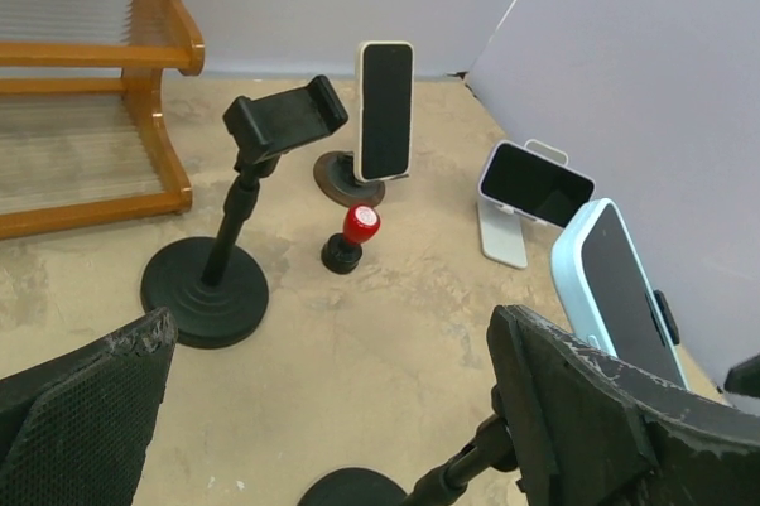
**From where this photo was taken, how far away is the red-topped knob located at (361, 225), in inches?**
Roughly 20.8 in.

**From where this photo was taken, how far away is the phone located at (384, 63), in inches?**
Roughly 22.5 in.

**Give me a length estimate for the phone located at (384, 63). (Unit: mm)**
Roughly 149 mm.

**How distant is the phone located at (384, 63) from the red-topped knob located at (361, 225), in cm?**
Roughly 17.8 cm.

